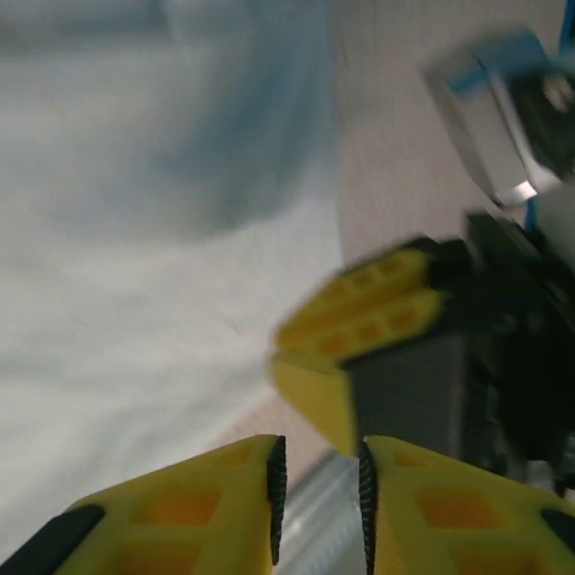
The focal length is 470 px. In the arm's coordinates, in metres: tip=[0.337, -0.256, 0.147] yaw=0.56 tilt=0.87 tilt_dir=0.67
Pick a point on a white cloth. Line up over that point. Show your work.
White cloth: at (114, 284)
Going straight down, the gripper lands at: (57, 294)
Gap right in the picture: about 0.022 m
Gap up in the picture: about -0.003 m
Picture right, in the arm's axes = (cos(yaw), sin(yaw)) = (cos(0.56), sin(0.56)) = (0.847, 0.531)
Picture up, in the arm's axes = (-sin(yaw), cos(yaw)) = (-0.531, 0.847)
Move = gap right * picture right + gap up * picture up = 0.022 * (0.847, 0.531) + (-0.003) * (-0.531, 0.847) = (0.020, 0.009) m
Target = tip + move = (0.337, -0.256) + (0.020, 0.009) = (0.357, -0.247) m
Length of the move = sqrt(0.020^2 + 0.009^2) = 0.022 m
Lined up to begin with (within 0.02 m)? 0.022 >= 0.02, so no
